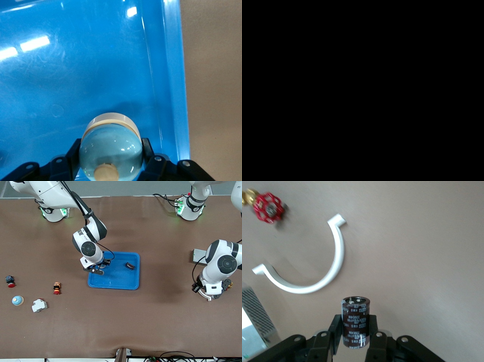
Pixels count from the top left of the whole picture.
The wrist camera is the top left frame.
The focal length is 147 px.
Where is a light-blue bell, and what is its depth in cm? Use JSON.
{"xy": [112, 151], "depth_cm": 11.8}
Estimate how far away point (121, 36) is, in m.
0.141
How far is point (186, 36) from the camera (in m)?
0.147
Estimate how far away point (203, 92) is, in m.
0.168
